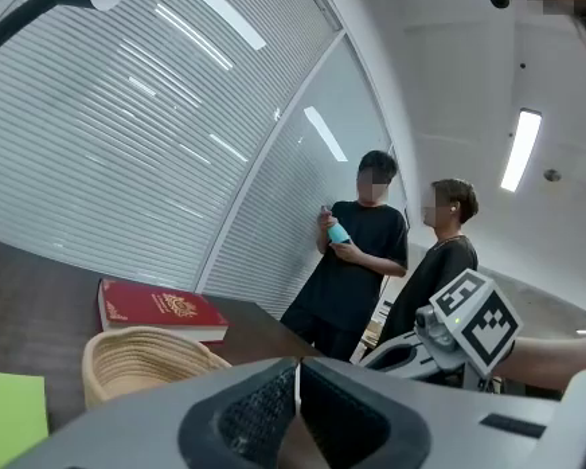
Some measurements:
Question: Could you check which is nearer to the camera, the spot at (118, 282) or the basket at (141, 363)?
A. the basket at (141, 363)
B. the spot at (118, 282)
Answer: A

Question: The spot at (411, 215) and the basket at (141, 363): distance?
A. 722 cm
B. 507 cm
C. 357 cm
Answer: C

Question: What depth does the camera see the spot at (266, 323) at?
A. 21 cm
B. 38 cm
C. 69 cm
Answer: C

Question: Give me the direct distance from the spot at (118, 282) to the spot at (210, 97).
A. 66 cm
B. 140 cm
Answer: A

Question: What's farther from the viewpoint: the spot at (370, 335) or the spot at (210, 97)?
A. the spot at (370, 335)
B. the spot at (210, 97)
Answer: A

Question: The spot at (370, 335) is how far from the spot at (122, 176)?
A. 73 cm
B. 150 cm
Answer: B

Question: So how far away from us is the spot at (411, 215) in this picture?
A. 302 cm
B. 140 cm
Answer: A

